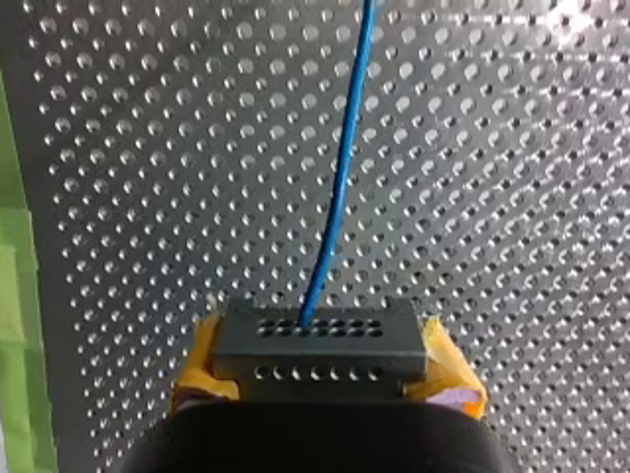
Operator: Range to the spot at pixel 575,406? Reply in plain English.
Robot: From where the picture was taken, the spot at pixel 575,406 is about 18.2 inches away.
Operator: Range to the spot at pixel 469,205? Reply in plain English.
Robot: From where the picture was taken, the spot at pixel 469,205 is about 15.8 inches away.
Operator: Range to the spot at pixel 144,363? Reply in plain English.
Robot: From where the picture was taken, the spot at pixel 144,363 is about 18.0 inches away.
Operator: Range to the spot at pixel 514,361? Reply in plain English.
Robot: From where the picture was taken, the spot at pixel 514,361 is about 17.6 inches away.
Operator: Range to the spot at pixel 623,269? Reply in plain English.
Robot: From where the picture was taken, the spot at pixel 623,269 is about 16.4 inches away.
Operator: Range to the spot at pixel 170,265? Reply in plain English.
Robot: From where the picture was taken, the spot at pixel 170,265 is about 16.7 inches away.
